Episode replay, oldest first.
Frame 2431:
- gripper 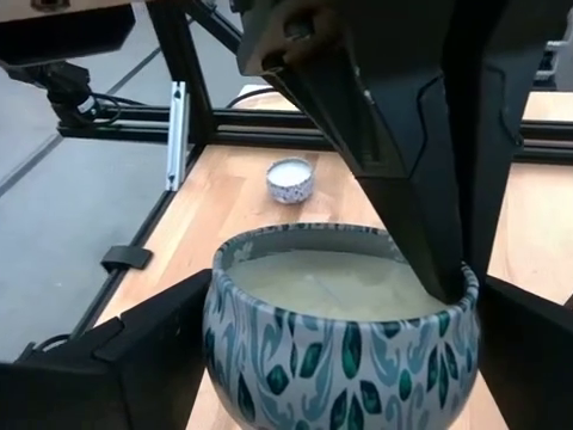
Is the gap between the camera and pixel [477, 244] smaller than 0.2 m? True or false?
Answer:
true
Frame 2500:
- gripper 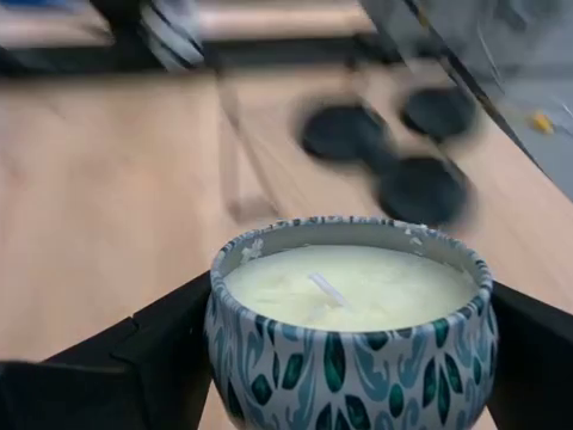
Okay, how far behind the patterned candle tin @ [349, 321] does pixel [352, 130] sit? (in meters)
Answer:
roughly 0.18 m
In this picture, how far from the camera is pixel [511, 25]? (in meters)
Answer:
roughly 2.51 m
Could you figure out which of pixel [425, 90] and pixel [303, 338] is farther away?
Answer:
pixel [425, 90]
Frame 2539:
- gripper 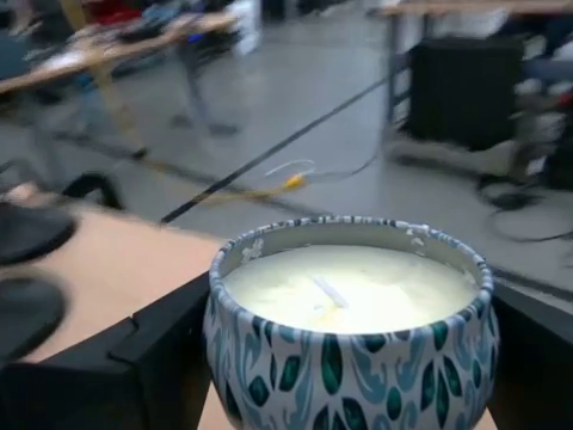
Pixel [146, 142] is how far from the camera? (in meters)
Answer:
roughly 3.03 m
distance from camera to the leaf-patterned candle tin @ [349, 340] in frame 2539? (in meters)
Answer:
roughly 0.06 m
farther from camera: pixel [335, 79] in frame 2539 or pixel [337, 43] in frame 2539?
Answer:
pixel [337, 43] in frame 2539
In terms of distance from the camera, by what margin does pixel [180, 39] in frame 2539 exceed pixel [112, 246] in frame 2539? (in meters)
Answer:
roughly 2.22 m
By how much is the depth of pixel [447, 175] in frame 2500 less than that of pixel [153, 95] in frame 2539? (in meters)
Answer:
3.74 m
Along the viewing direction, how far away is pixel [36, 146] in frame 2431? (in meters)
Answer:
roughly 2.42 m
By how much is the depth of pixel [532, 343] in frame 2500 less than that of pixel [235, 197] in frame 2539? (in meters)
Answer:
2.17 m
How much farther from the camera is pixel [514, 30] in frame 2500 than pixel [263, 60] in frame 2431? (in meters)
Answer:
2.38 m
